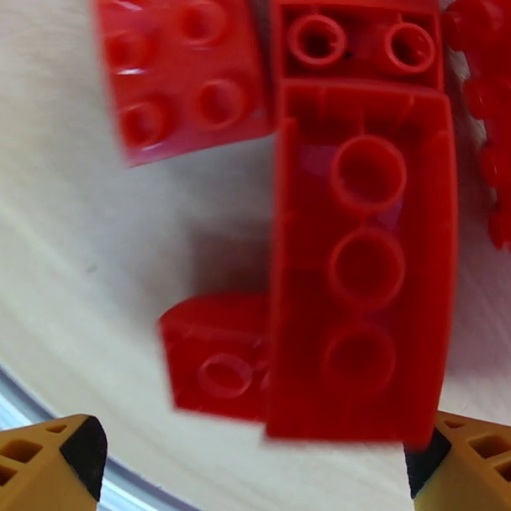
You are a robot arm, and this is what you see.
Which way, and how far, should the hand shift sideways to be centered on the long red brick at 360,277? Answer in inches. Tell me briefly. Looks like 0.6 inches right.
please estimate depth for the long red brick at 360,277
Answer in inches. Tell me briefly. The long red brick at 360,277 sits about 2.3 inches away.
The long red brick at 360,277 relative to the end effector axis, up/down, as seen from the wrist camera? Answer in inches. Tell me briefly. It's 2.2 inches up.
